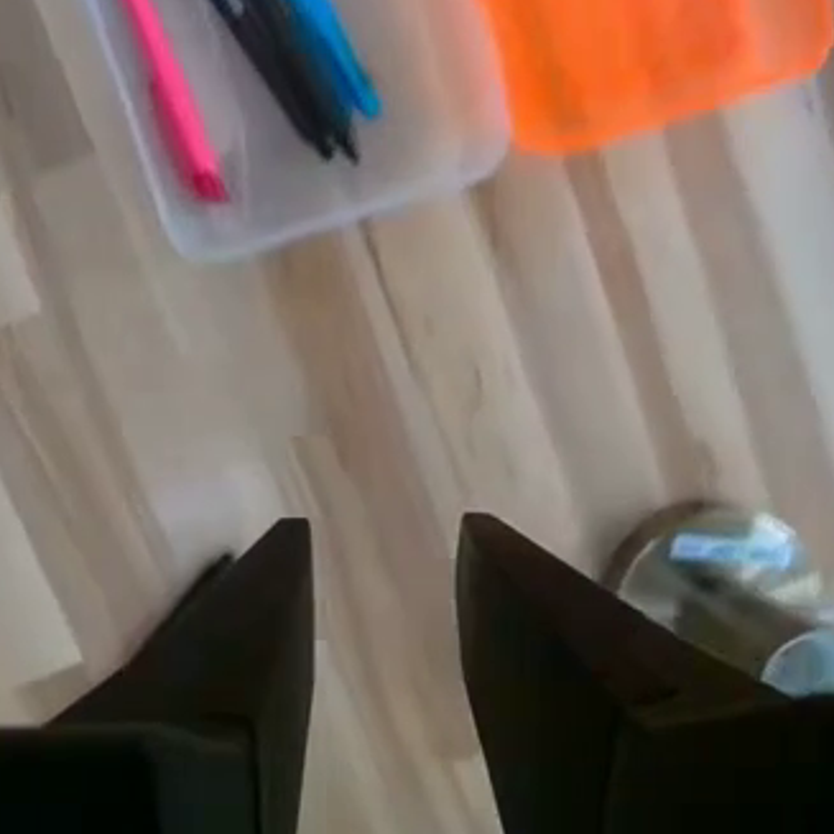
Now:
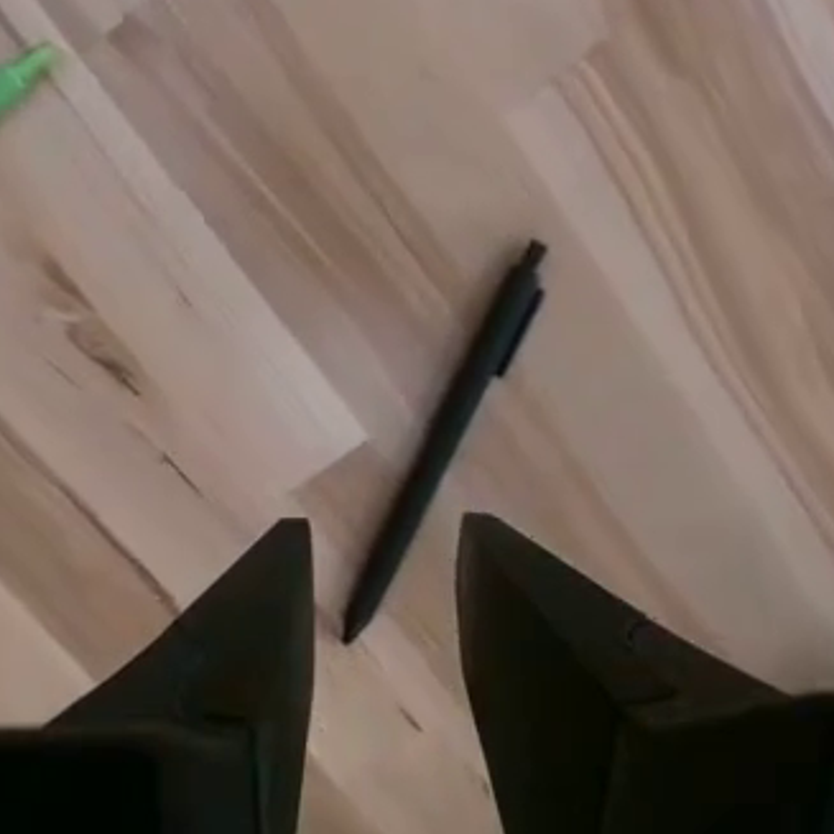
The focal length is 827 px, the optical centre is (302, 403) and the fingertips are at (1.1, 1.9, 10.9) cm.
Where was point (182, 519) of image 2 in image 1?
out of view
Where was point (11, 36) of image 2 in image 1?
out of view
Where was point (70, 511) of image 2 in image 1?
out of view
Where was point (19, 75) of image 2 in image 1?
out of view
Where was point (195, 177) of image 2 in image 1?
[1, 450]
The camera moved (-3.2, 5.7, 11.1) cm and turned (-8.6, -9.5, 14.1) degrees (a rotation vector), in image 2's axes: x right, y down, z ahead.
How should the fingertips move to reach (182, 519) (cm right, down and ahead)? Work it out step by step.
Same point in image 1: out of view, so can't triangulate
Estimated depth ≈ 27.2 cm
Right of the camera = (x − centre x) × depth ÷ focal length = (182 − 302) × 27.2 ÷ 827 = -3.9 cm
Down from the camera = (y − centre y) × depth ÷ focal length = (519 − 403) × 27.2 ÷ 827 = 3.8 cm
Offset = (right, down, depth) − fingertips = (-3.9, 3.8, 27.2) − (1.1, 1.9, 10.9) = (-5.0, 1.9, 16.3) cm
Between the fingers? no
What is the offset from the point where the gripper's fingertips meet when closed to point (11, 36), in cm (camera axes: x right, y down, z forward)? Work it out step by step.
Same point in image 1: out of view, so can't triangulate
Estimated depth ≈ 23.7 cm
Right of the camera = (x − centre x) × depth ÷ focal length = (11 − 302) × 23.7 ÷ 827 = -8.3 cm
Down from the camera = (y − centre y) × depth ÷ focal length = (36 − 403) × 23.7 ÷ 827 = -10.5 cm
Offset = (right, down, depth) − fingertips = (-8.3, -10.5, 23.7) − (1.1, 1.9, 10.9) = (-9.4, -12.4, 12.8) cm
Between the fingers? no
